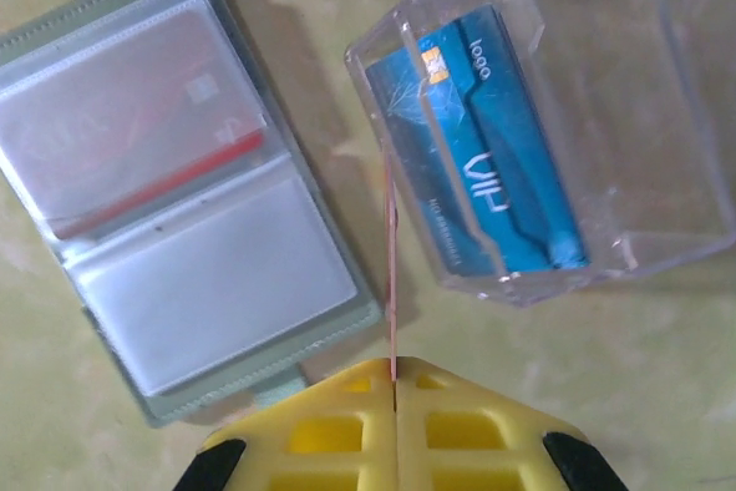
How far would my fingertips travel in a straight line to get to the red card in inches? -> 5.6
